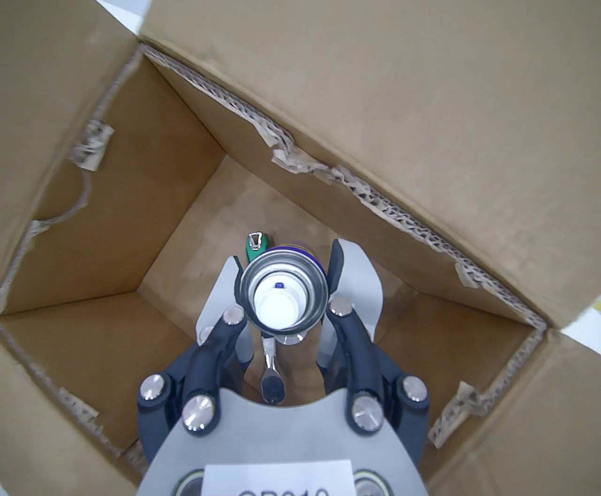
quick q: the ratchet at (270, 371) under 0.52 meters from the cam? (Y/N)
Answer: Y.
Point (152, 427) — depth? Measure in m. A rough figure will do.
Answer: 0.06 meters.
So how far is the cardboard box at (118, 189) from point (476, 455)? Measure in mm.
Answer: 300 millimeters.
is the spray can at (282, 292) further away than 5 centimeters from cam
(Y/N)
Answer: Y.
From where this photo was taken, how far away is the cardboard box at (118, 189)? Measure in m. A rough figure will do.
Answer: 0.19 meters.
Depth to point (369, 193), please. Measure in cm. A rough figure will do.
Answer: 12 centimeters.
